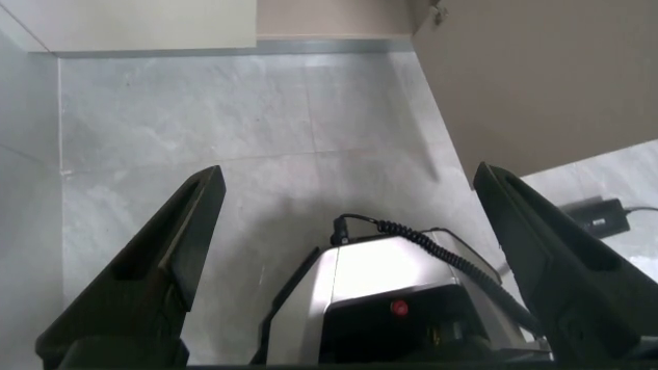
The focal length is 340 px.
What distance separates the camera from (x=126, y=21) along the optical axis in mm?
608

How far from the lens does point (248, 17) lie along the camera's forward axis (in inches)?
25.63

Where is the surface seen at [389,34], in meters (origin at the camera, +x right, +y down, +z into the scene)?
(0.145, -0.364, 0.821)

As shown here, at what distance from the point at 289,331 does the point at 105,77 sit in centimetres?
71.4

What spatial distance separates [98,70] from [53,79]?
9.0cm

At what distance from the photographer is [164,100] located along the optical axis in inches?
31.39

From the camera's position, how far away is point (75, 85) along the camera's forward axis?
0.757 m

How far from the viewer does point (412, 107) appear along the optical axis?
37.26 inches

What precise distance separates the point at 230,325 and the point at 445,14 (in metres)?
0.822

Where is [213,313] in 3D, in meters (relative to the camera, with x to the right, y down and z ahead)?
(-0.257, 0.285, 0.739)

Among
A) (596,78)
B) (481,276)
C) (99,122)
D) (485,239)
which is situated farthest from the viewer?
(485,239)

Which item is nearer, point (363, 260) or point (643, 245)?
point (363, 260)

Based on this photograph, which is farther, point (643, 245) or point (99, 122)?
point (643, 245)

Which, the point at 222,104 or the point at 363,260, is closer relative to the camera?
the point at 363,260

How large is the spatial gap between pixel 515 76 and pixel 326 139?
1.450 feet

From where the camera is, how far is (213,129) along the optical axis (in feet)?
2.664

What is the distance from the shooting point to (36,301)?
0.618 metres

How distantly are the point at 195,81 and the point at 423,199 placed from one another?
0.652 meters

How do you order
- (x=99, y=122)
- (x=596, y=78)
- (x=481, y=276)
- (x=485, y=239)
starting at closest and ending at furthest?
(x=596, y=78), (x=481, y=276), (x=99, y=122), (x=485, y=239)

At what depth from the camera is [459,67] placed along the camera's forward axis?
717mm

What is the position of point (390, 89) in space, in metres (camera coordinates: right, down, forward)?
(0.169, -0.264, 0.941)

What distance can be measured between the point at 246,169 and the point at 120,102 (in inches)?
12.88

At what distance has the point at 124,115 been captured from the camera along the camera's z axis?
770 mm
